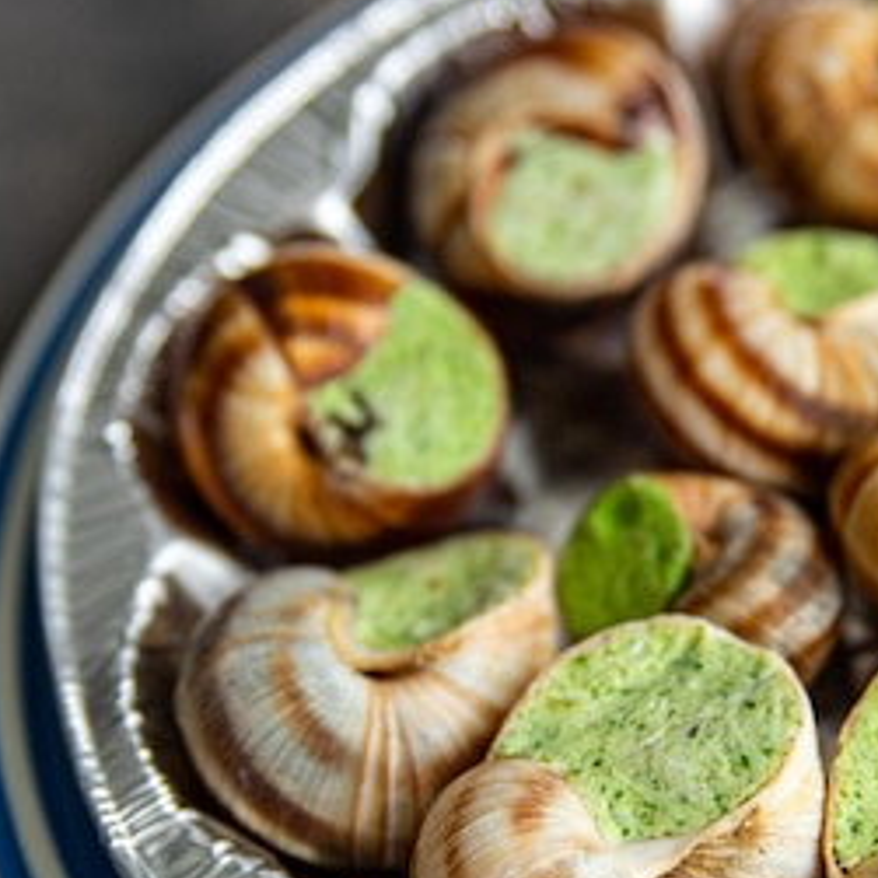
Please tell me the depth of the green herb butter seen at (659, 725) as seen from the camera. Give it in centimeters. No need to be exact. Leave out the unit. 27
